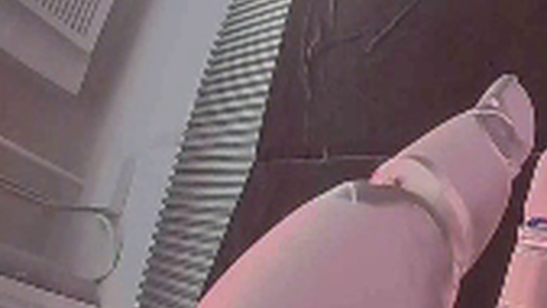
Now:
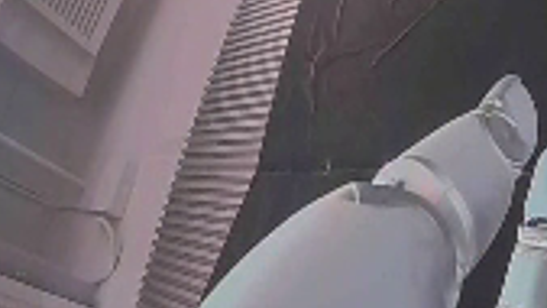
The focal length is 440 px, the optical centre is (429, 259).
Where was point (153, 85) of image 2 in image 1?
[149, 80]
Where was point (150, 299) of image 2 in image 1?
[151, 294]
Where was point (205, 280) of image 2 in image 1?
[206, 274]
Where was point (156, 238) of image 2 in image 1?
[156, 232]
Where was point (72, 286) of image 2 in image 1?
[73, 285]
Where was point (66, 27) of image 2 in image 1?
[60, 26]
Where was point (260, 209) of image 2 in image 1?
[258, 200]
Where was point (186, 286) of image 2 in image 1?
[187, 280]
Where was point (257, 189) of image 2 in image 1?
[255, 180]
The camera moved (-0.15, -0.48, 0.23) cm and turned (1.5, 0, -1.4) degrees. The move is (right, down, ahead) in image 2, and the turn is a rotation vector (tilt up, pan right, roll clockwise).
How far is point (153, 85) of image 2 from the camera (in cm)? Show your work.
In image 1: (149, 80)
Lens distortion: too large to triangulate
Depth by eye ≈ 147.4 cm
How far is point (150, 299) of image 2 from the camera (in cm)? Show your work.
In image 1: (151, 294)
Lens distortion: too large to triangulate
Depth by eye ≈ 119.8 cm
